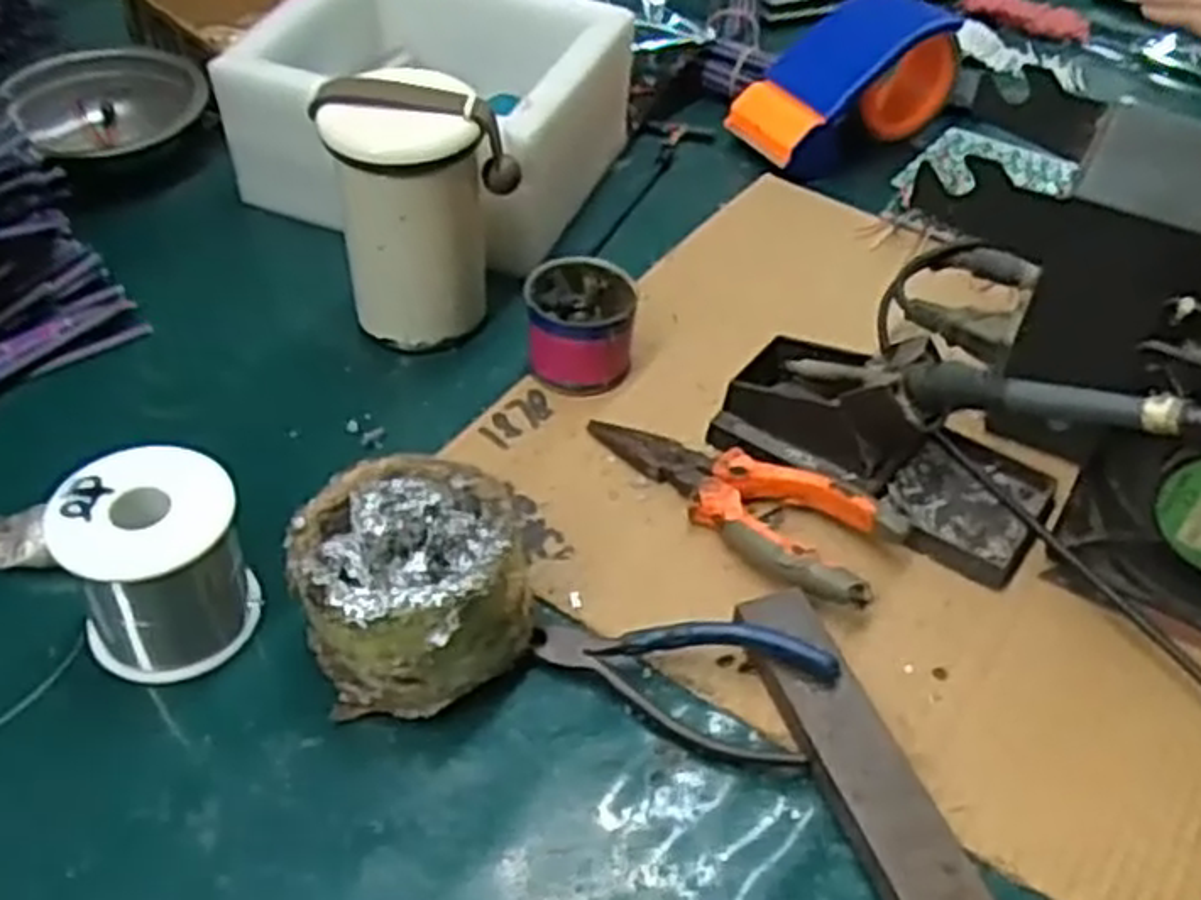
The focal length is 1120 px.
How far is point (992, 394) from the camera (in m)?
0.457
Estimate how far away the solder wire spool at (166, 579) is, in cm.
43.7
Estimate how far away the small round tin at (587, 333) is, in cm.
56.7
